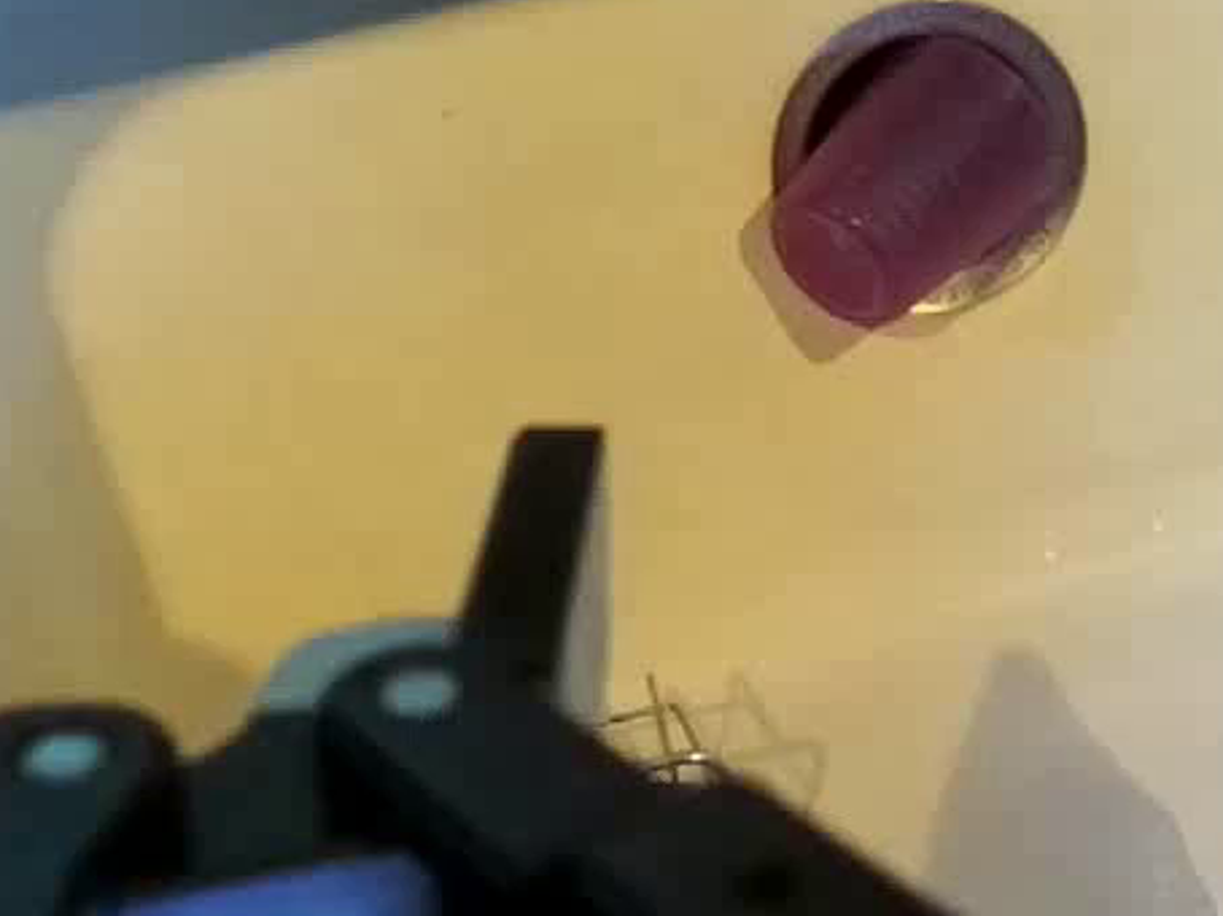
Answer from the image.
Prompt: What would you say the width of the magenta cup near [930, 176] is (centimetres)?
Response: About 7.3 centimetres.

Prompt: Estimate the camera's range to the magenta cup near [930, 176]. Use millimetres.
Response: About 656 millimetres.

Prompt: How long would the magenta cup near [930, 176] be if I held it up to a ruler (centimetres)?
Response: About 10.5 centimetres.

